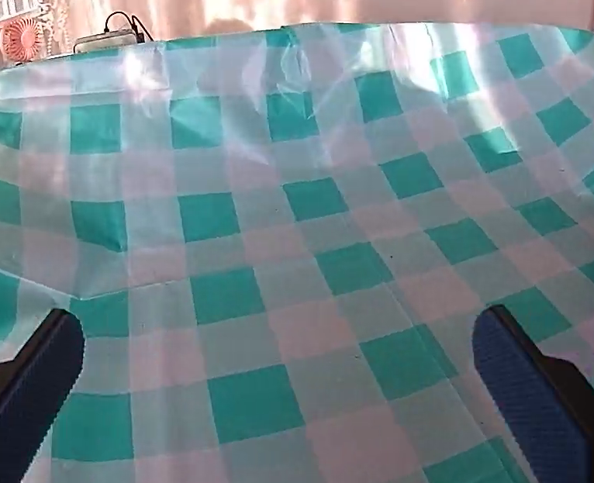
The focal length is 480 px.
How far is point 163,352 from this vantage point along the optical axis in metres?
0.346

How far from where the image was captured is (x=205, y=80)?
0.495 m

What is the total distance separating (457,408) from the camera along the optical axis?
293 millimetres

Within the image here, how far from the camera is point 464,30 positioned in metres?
0.547

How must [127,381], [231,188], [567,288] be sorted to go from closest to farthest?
[127,381], [567,288], [231,188]

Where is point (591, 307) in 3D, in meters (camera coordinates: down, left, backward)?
(0.064, -0.251, -0.351)

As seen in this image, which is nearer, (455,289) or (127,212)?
(455,289)

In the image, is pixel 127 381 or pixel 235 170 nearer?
pixel 127 381

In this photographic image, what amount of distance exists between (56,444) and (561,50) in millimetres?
716

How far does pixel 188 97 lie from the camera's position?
1.625 ft

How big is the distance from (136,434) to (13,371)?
9.32 inches

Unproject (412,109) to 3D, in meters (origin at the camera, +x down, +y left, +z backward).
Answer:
(-0.157, -0.141, -0.552)

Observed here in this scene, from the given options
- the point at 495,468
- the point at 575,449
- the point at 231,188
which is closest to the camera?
the point at 575,449

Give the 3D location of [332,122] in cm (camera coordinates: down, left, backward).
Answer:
(-13.6, -4.1, -53.8)

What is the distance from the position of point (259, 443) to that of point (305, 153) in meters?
0.339

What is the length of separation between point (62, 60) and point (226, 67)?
18.9 cm

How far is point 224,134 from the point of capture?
51.1 cm

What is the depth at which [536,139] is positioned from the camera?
1.731 ft

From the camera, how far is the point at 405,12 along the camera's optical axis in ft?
2.863

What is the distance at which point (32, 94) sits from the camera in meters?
0.452

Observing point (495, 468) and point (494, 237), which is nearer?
point (495, 468)

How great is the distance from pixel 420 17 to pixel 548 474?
3.119 ft

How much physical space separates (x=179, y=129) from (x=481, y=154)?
0.347m
